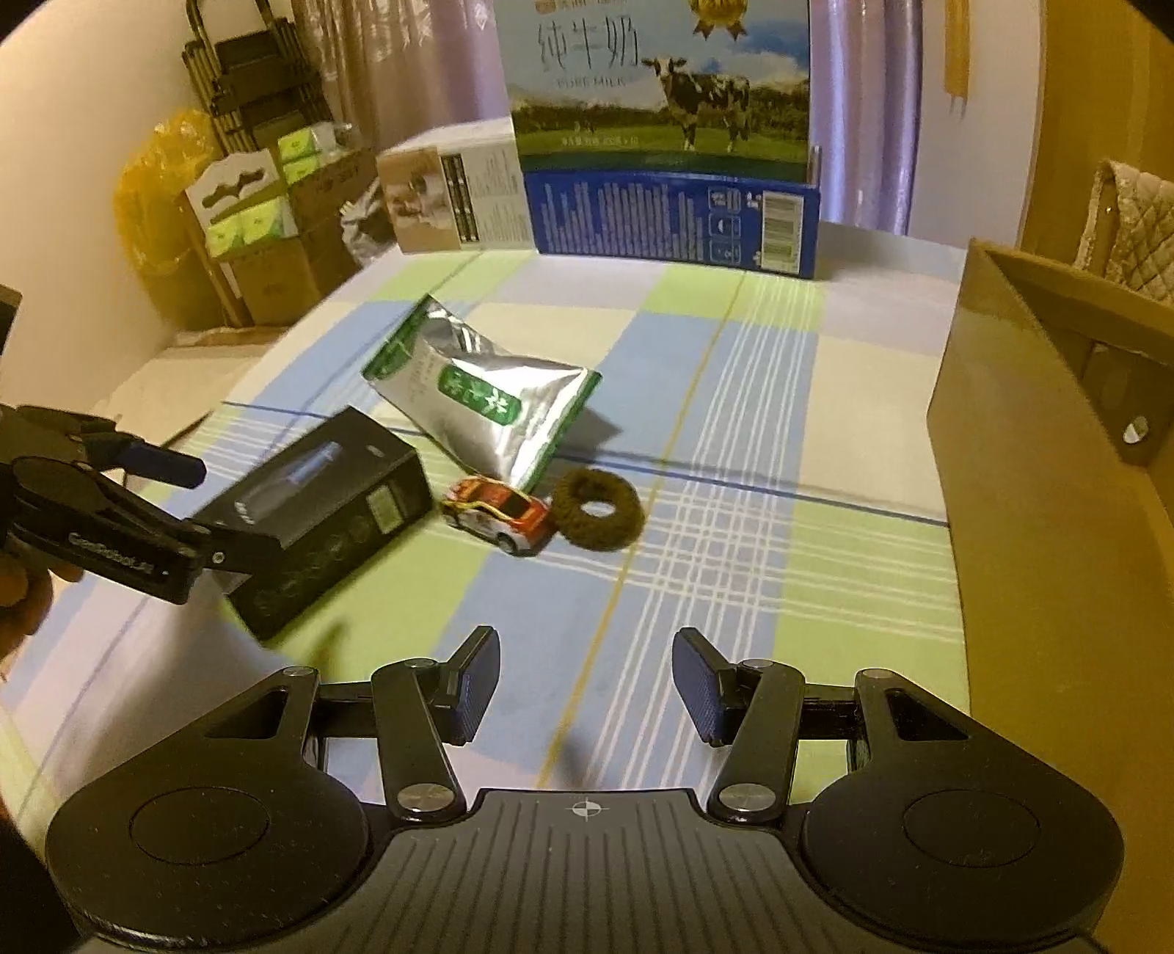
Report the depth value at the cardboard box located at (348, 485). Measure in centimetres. approximately 25.9 centimetres
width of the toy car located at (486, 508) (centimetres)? approximately 2.9 centimetres
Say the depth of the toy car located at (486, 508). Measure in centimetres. approximately 27.1 centimetres
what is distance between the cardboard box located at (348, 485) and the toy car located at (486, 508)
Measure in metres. approximately 0.072 metres
